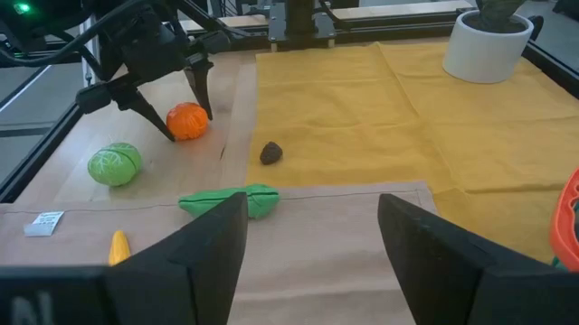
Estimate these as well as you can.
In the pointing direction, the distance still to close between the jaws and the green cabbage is 19.4 cm.
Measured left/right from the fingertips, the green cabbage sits 19.3 cm left.
